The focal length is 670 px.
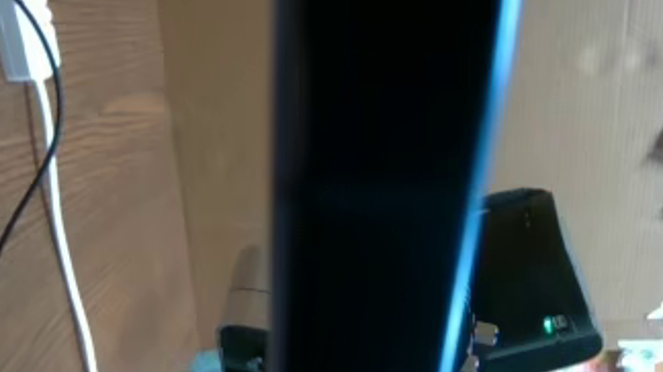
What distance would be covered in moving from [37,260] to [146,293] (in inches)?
10.54

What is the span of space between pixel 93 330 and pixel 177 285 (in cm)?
28.4

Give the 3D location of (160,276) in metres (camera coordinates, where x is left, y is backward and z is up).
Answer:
(0.230, -0.876, -0.122)

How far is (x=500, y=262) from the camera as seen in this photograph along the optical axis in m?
0.25

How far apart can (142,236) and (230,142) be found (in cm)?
22.3

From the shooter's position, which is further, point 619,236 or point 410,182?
point 619,236

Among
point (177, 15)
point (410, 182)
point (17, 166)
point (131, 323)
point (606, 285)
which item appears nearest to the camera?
point (410, 182)

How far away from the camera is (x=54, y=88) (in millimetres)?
615

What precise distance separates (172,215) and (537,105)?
21.17 inches

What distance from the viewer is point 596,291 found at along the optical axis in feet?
3.36

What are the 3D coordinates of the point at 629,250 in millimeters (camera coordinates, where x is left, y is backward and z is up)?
(-442, -1007, -98)

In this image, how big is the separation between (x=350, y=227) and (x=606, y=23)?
98.3cm

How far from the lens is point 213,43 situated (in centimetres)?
95.3

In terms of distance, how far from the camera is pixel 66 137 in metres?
0.64

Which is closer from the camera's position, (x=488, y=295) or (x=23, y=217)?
(x=488, y=295)

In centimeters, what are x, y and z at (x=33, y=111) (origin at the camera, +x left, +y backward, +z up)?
(26.1, -57.8, 6.5)

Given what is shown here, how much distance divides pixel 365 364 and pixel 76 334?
640mm

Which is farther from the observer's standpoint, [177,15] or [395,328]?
[177,15]

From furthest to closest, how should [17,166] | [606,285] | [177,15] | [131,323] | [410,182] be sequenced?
1. [606,285]
2. [177,15]
3. [131,323]
4. [17,166]
5. [410,182]

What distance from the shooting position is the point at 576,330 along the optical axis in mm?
256

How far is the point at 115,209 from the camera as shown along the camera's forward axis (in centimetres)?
74.0

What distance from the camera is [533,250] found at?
0.25 m

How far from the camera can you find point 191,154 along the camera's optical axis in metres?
0.99
